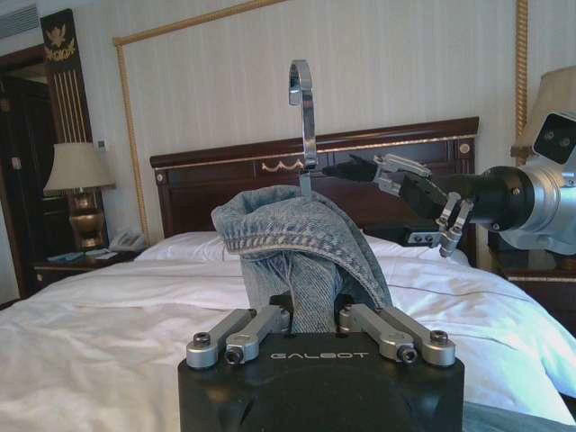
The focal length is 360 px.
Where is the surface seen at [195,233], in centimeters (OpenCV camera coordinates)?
(-56.4, 7.9, 222.7)

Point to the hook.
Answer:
(301, 89)

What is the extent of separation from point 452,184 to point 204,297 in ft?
3.151

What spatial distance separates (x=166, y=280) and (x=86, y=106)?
1.921 metres

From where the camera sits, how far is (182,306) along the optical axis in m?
1.133

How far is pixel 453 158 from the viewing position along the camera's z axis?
1.765m

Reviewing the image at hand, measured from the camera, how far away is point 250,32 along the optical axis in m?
2.060

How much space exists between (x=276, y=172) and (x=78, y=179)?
1.263 m

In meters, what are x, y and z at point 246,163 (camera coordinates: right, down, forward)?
(-0.239, -0.346, 2.137)

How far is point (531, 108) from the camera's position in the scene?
164.5 centimetres

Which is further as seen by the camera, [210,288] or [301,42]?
[301,42]

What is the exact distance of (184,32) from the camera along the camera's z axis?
7.227 feet

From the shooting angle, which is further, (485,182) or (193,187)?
(193,187)

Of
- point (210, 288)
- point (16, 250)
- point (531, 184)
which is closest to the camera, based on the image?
point (531, 184)

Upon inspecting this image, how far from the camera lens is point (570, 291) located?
122.5 cm

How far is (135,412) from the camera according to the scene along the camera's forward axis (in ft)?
2.091

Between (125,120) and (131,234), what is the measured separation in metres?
0.797

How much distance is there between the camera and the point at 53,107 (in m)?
2.658
